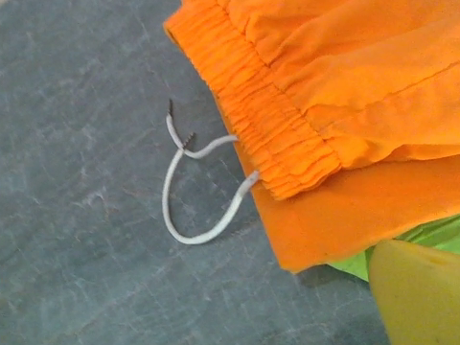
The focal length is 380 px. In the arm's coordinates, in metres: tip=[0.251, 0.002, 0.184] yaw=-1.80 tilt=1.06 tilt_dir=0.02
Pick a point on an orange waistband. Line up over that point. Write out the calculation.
Orange waistband: pixel (264, 112)
Spot straight below the gripper: (293, 310)
Error right in the image ≈ 0.008 m (measured in the arm's xy plane; from this camera angle, the point appears left of the landing spot)
Error up in the image ≈ 0.101 m
Image right, in the arm's axes = (cos(yaw), sin(yaw)) = (cos(-1.80), sin(-1.80)) = (-0.227, -0.974)
Image up, in the arm's axes = (-sin(yaw), cos(yaw)) = (0.974, -0.227)
Move = error right × image right + error up × image up = 0.008 × (-0.227, -0.974) + 0.101 × (0.974, -0.227) = (0.097, -0.031) m
Target = tip + move = (0.251, 0.002) + (0.097, -0.031) = (0.348, -0.029) m
Length of the move = √(0.097² + (-0.031)²) = 0.102 m
Lined up already (within 0.02 m)? 0.102 ≥ 0.02, so no
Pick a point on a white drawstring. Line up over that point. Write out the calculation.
White drawstring: pixel (197, 240)
Spot straight below the gripper: (293, 310)
Error right in the image ≈ -0.060 m
Error up in the image ≈ 0.047 m
Image right, in the arm's axes = (cos(yaw), sin(yaw)) = (cos(-1.80), sin(-1.80)) = (-0.227, -0.974)
Image up, in the arm's axes = (-sin(yaw), cos(yaw)) = (0.974, -0.227)
Move = error right × image right + error up × image up = -0.060 × (-0.227, -0.974) + 0.047 × (0.974, -0.227) = (0.059, 0.048) m
Target = tip + move = (0.251, 0.002) + (0.059, 0.048) = (0.310, 0.050) m
Length of the move = √(0.059² + 0.048²) = 0.076 m
Lined up already (within 0.02 m)? 0.076 ≥ 0.02, so no
